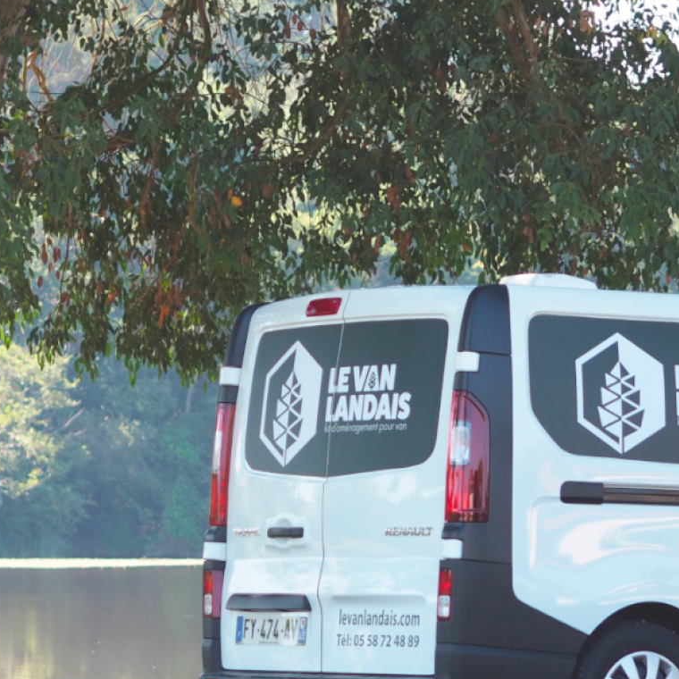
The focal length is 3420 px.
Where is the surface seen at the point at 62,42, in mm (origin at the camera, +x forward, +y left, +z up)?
(28879, 2341, 2507)

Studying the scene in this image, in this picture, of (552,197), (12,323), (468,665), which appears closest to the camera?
(468,665)

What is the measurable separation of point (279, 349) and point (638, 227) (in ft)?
23.6

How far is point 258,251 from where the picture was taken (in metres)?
26.0

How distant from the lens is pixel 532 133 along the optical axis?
75.8ft

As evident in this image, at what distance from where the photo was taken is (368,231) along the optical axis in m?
25.2

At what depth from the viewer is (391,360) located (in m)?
14.4

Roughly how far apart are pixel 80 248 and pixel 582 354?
15151 millimetres

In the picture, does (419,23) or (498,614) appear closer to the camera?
(498,614)

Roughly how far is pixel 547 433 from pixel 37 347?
1627 centimetres

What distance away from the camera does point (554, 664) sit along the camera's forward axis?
545 inches

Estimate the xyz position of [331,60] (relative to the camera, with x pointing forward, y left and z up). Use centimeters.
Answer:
(2627, 7, 214)

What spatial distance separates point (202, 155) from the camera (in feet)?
81.1

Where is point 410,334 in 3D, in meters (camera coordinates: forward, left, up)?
(14.34, -0.30, 0.02)

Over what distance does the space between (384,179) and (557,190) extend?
3880 mm

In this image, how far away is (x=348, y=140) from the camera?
25.7 metres

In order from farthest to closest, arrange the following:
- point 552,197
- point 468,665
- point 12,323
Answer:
point 12,323
point 552,197
point 468,665

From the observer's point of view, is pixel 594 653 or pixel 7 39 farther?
pixel 7 39

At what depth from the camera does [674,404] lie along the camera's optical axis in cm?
1453

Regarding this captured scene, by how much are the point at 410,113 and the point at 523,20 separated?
3.33 feet

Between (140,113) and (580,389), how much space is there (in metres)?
11.2

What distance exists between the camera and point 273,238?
1012 inches

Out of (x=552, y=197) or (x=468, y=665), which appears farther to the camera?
(x=552, y=197)
